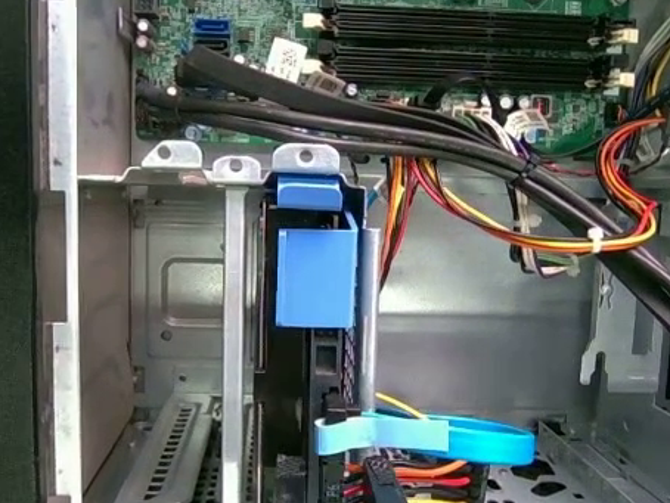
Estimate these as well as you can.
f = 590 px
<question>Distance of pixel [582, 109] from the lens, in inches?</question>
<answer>11.9 in.</answer>
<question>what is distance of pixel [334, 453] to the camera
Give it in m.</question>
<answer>0.155 m.</answer>
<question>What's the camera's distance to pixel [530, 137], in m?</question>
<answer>0.296 m.</answer>
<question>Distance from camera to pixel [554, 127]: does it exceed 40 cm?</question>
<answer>No.</answer>
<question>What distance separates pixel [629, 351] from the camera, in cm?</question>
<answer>27.3 cm.</answer>
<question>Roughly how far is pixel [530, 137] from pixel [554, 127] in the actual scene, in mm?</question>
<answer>17 mm.</answer>
